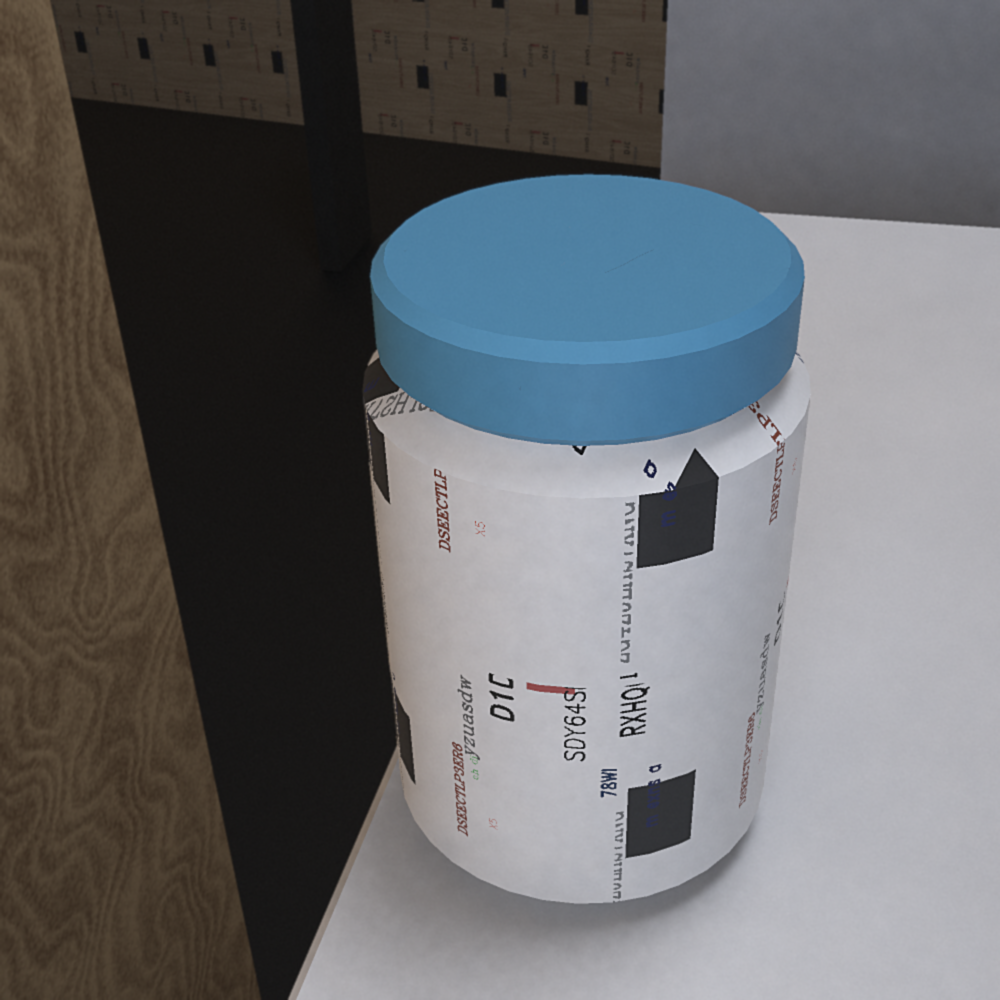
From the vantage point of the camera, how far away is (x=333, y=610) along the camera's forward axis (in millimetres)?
1598

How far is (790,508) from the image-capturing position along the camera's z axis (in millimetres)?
192

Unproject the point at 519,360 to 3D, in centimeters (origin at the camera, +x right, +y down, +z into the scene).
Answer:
(0.2, -1.7, 16.3)

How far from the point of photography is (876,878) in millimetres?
224

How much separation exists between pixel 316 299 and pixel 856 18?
179.9cm

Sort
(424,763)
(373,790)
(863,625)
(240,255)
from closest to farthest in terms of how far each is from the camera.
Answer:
(424,763)
(863,625)
(373,790)
(240,255)

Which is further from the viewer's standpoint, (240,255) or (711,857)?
(240,255)

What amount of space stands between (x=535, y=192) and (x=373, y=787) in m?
1.212

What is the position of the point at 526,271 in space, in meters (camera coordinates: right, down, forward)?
(0.004, -0.031, 0.179)

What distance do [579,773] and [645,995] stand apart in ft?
0.129

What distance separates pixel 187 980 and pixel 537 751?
0.602 meters

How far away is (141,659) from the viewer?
630 mm

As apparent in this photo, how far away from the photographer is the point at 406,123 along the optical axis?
297.4 cm

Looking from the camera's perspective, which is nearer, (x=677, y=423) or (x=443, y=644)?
(x=677, y=423)

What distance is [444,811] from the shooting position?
0.710 ft

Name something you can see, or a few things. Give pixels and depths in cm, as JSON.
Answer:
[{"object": "jar", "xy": [585, 523], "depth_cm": 17.2}]

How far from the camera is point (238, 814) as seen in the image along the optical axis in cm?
133.3

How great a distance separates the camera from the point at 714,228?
0.623ft
